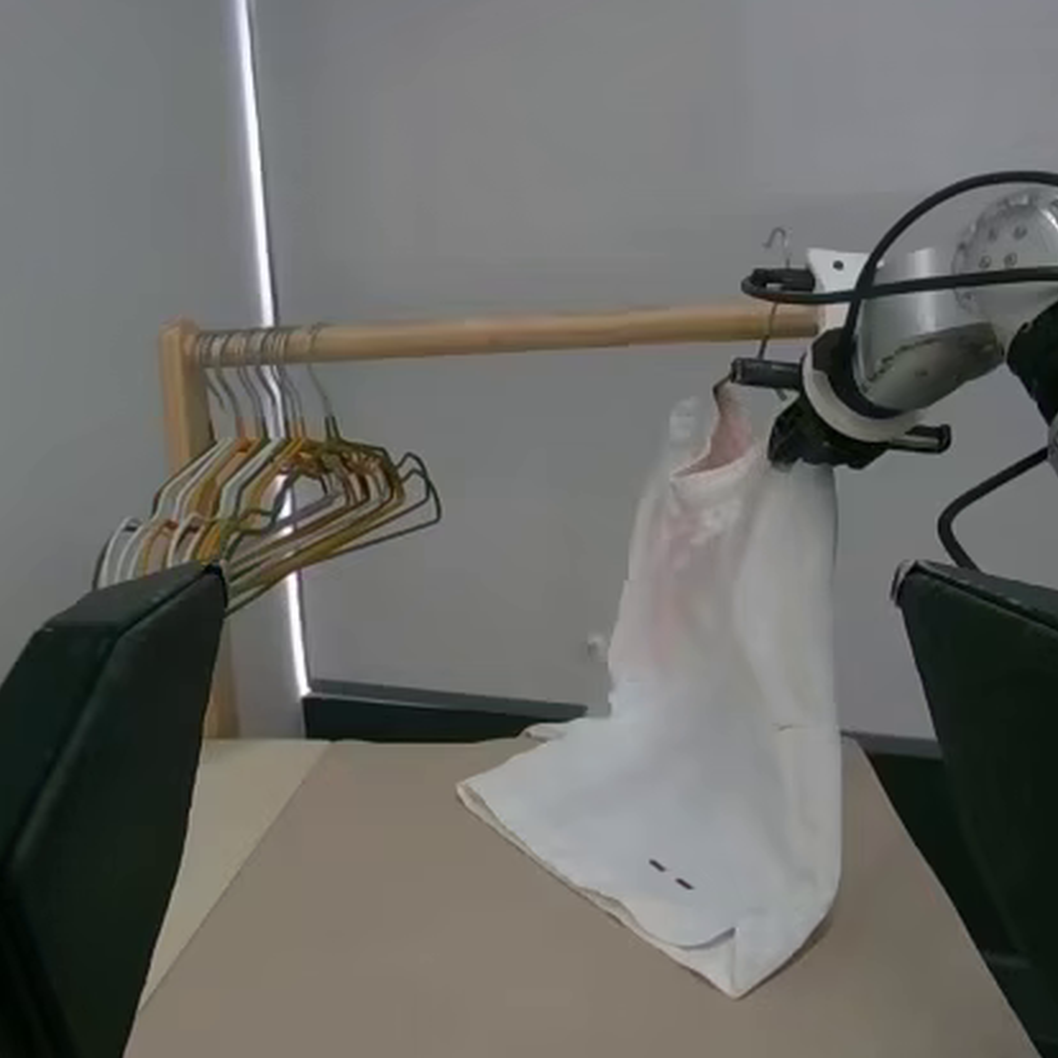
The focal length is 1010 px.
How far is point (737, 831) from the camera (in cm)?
58.6
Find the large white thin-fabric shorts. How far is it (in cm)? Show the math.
Location: (737, 691)
Edge pixels: (608, 913), (838, 509)
Size in the image = √((838 - 608)² + (913 - 509)²) = 465 px
Real size ≈ 24.6 cm
Distance = focal length · real size / size in the image = 1010 · 24.6 / 465 = 53.4 cm
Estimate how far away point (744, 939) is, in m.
0.49
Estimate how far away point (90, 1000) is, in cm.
7.1
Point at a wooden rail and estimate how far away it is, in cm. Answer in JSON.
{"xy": [517, 328], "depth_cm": 76.0}
